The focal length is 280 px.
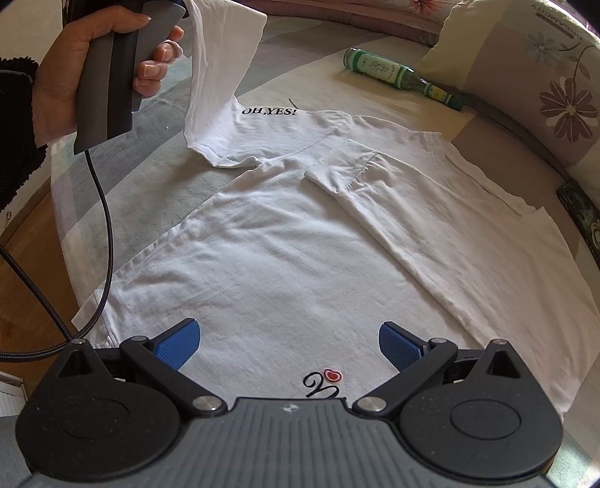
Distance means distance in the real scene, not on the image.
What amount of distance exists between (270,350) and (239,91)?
0.455m

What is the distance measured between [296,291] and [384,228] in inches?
4.24

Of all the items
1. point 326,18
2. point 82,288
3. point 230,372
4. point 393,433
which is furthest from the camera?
point 326,18

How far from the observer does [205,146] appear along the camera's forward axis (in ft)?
1.197

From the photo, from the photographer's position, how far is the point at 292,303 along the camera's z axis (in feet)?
0.813

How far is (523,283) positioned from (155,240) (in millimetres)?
414

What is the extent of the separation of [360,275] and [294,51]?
584mm

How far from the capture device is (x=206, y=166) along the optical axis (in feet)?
1.170

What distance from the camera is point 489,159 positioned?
0.303m

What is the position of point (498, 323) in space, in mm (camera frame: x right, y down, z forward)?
(193, 60, 200)

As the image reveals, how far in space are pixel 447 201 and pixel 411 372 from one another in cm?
26.6

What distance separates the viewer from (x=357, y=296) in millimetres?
241

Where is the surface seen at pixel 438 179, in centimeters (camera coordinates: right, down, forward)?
(17.7, -9.4, 29.0)

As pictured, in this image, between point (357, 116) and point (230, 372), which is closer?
point (230, 372)

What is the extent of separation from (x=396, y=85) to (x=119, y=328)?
1.826ft

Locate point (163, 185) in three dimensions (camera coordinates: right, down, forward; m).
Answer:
(-0.176, -0.101, 0.352)

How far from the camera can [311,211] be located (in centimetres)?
29.4

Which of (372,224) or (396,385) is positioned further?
(372,224)

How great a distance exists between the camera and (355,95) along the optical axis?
15.95 inches

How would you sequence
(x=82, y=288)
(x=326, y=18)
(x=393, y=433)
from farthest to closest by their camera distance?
(x=326, y=18) → (x=82, y=288) → (x=393, y=433)

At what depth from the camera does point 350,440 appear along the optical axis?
4.5 cm

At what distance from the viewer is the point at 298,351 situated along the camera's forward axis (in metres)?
0.226

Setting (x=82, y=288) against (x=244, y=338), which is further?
(x=82, y=288)
